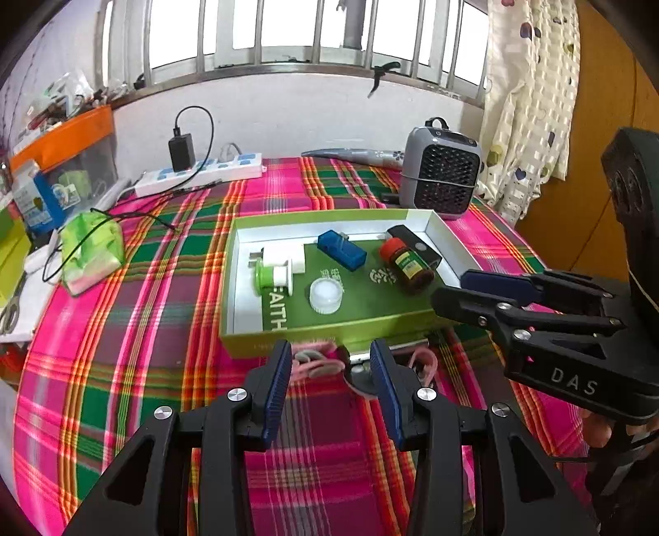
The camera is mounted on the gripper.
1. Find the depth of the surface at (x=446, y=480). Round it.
4 centimeters
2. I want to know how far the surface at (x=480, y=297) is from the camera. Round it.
11 centimeters
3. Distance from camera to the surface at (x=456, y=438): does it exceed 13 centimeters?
Nope
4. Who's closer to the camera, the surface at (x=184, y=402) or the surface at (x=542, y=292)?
The surface at (x=542, y=292)
